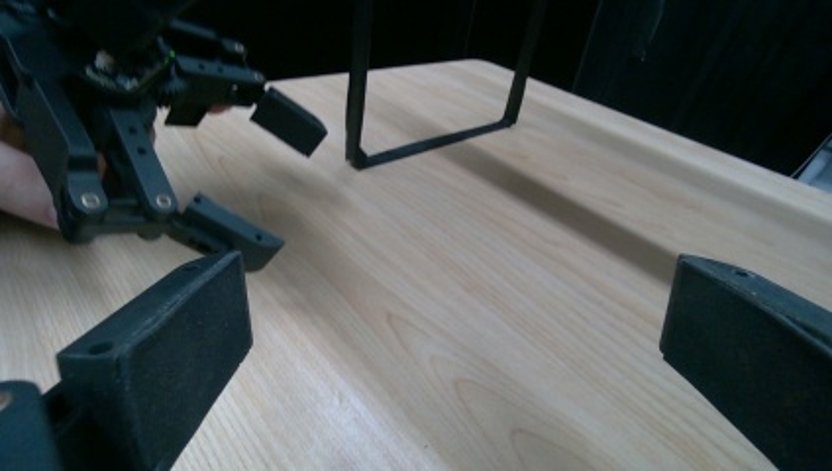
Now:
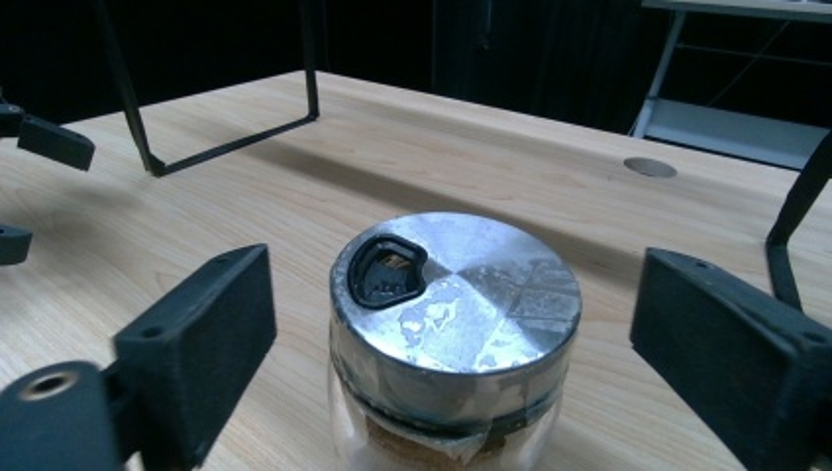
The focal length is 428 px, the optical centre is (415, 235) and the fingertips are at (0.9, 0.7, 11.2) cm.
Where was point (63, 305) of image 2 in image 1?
[291, 336]
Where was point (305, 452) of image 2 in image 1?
out of view
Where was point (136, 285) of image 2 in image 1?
[367, 326]
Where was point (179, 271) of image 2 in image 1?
[412, 316]
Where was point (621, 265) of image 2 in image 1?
out of view
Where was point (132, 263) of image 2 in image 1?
[356, 290]
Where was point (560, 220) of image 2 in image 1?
out of view
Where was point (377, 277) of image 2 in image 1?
out of view
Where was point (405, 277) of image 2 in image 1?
out of view
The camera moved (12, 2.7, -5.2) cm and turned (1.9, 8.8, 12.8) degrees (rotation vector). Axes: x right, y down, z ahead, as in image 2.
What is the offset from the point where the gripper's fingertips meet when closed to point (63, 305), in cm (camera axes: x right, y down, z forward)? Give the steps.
Same point in image 1: (291, 336)
Lens distortion: small
With the camera's turn undone = (291, 336) rotated by (-1.9, -8.8, -12.8) degrees = (244, 391)
Parallax in x = 244 - 63 = 181 px
Pixels from centre = 244 - 415 = -171 px
Depth = (focal length * move right - pixels from centre * move ahead) / parallax = (428 * 12 - (-171) * (-5.2)) / 181 = (5136 - 889.2) / 181 = 4246.8 / 181 = 23.5 cm
Right of the camera ~ -19.5 cm
Down from the camera ~ 3.9 cm
From the fingertips = (right, down, depth) - fingertips = (-19.5, 3.9, 23.5) - (0.9, 0.7, 11.2) = (-20.4, 3.2, 12.3) cm
Between the fingers? no
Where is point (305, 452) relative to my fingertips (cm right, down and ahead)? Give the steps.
Same point in image 1: out of view, so can't triangulate
Estimated depth ~ 16.7 cm
Right of the camera = (x - centre x) * depth / focal length = (305 - 415) * 16.7 / 428 = -4.3 cm
Down from the camera = (y - centre y) * depth / focal length = (452 - 235) * 16.7 / 428 = 8.5 cm
From the fingertips = (right, down, depth) - fingertips = (-4.3, 8.5, 16.7) - (0.9, 0.7, 11.2) = (-5.2, 7.8, 5.5) cm
Between the fingers? no
